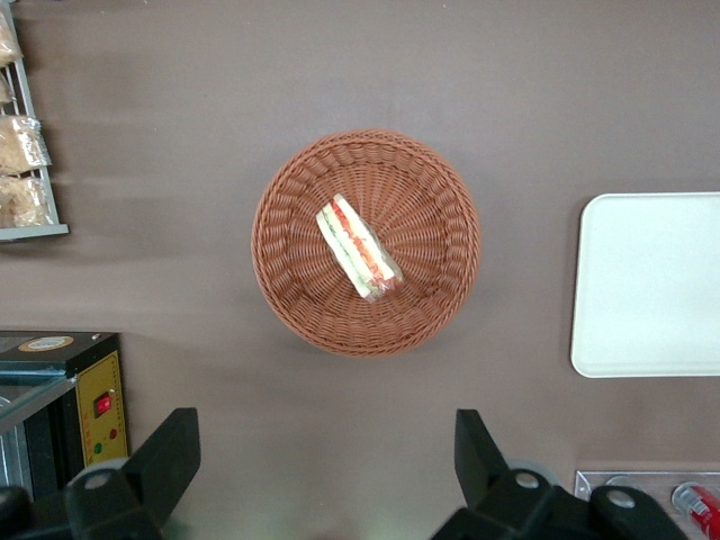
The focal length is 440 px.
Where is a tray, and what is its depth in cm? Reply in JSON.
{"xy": [650, 284], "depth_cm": 61.6}
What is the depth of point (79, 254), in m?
0.620
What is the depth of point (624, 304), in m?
0.622
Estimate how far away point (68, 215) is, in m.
0.610
